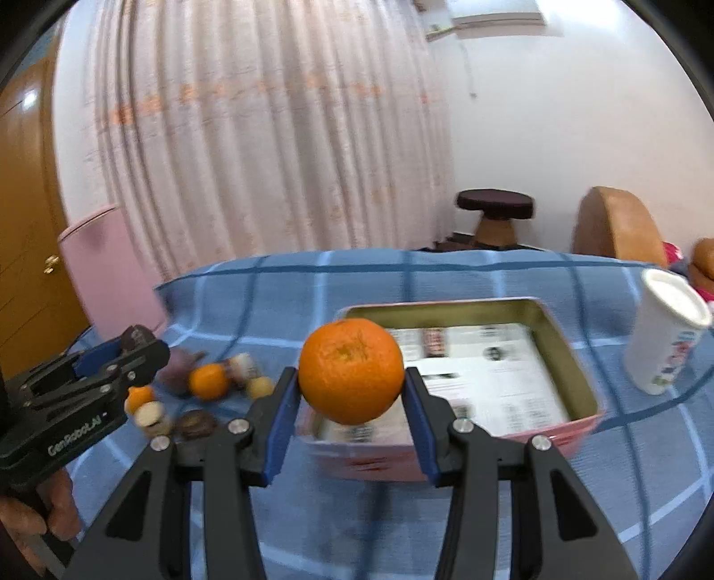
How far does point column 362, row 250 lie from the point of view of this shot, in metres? approximately 0.348 metres
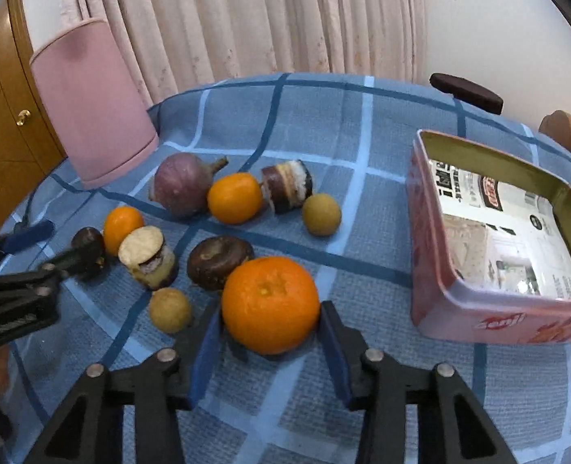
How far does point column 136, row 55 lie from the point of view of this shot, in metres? approximately 0.614 metres
